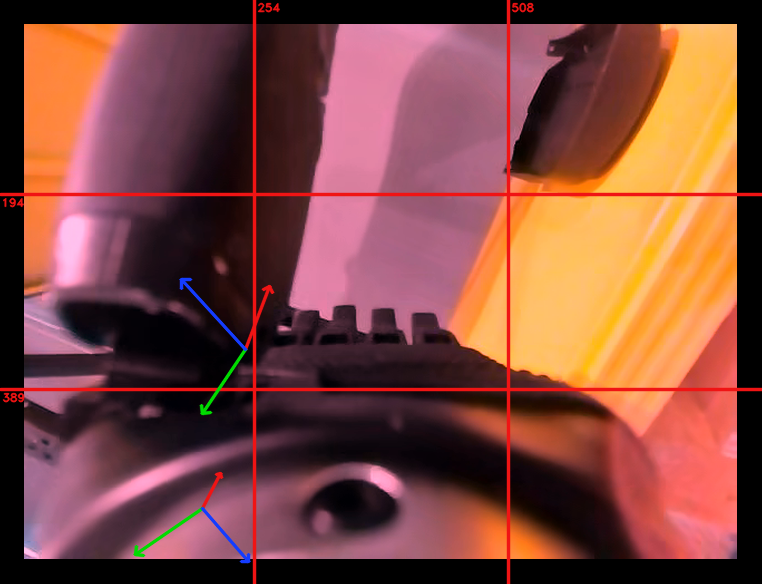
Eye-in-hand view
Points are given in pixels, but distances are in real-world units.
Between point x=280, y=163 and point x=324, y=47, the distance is 1.2 in.
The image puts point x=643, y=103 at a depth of 10.0 in.
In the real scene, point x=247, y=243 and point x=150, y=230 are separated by 0.5 in, point to point.
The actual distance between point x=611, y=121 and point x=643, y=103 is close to 0.9 in.
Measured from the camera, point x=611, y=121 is 10.3 in away.
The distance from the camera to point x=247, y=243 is 2.0 in.
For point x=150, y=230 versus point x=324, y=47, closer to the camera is point x=150, y=230.
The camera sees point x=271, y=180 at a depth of 2.2 in.
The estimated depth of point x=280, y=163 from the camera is 2.3 in.
